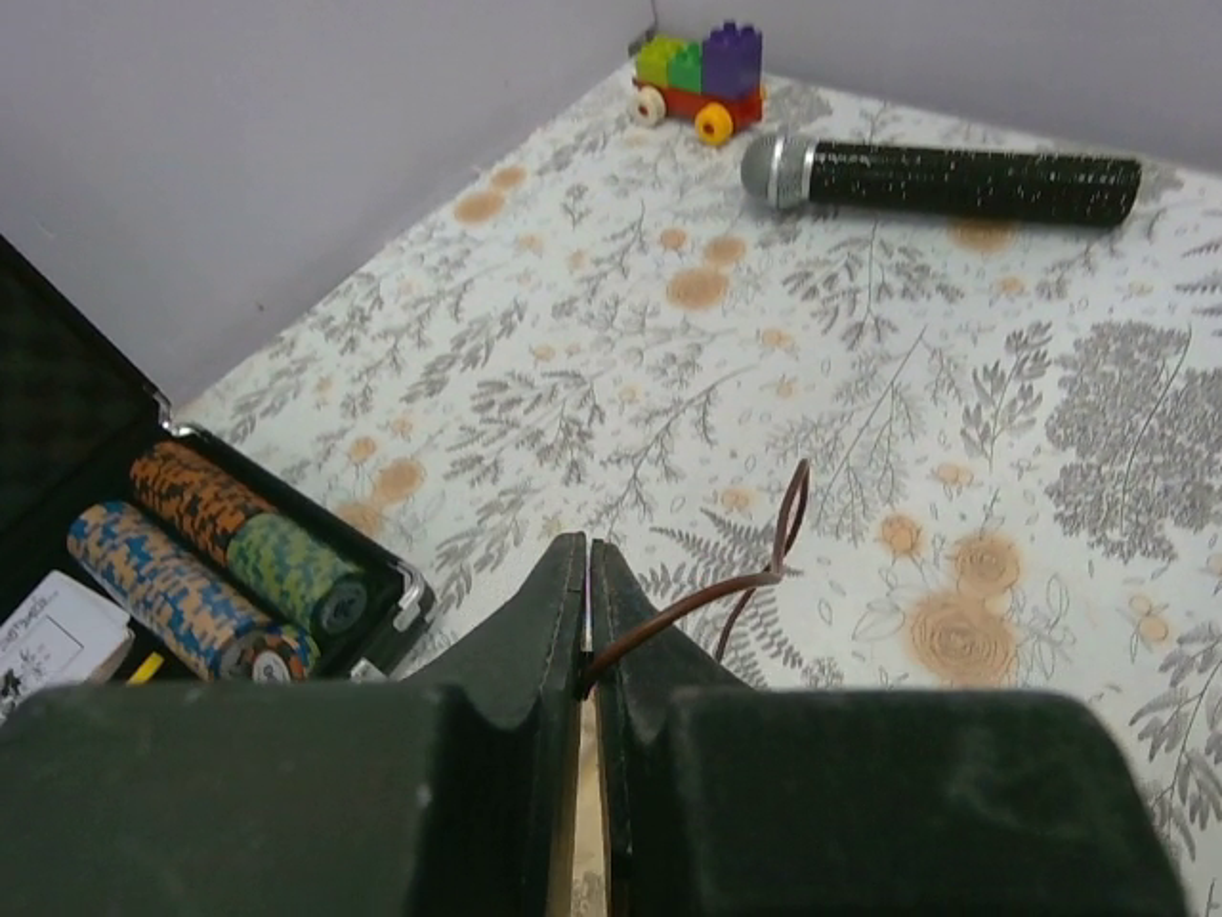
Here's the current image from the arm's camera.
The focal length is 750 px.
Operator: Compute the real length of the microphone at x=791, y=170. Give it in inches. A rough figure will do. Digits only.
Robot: 9
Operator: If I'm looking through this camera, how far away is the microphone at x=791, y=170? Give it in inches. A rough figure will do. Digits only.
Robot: 19
